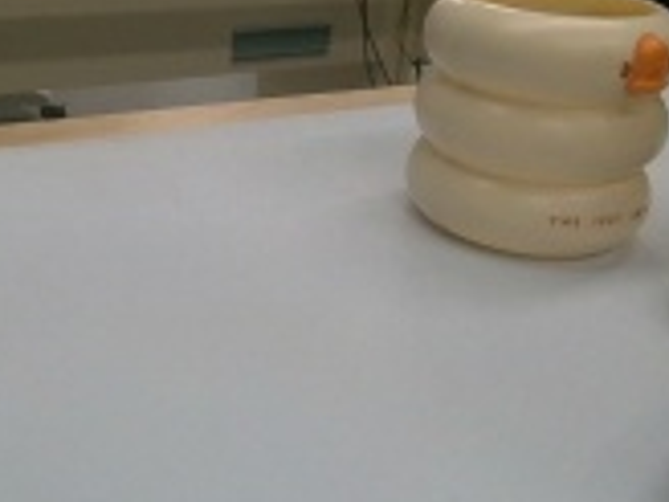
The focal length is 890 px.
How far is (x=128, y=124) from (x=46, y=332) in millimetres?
258

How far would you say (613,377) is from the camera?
30.9 cm

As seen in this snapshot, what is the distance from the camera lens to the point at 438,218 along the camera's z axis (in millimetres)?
391

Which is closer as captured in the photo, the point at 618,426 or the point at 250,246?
the point at 618,426

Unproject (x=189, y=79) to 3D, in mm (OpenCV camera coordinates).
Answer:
(-269, -317, 1606)

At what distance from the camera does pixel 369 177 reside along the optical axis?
450mm

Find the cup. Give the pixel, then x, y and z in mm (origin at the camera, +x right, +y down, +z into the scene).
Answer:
[544, 116], at (80, -53, 358)

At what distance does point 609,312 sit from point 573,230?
0.038 m

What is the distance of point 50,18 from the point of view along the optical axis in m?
1.426

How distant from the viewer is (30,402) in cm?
26.0

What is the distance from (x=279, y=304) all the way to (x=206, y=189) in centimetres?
10.9

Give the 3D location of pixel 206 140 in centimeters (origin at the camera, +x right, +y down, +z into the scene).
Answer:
(-7.1, -6.0, 47.8)

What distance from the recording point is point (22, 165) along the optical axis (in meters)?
0.423

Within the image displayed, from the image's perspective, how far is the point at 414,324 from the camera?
1.072 ft

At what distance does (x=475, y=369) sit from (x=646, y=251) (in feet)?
0.442

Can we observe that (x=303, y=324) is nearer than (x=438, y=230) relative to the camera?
Yes

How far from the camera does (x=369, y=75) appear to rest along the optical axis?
1.795 meters

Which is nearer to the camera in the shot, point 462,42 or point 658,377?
point 658,377
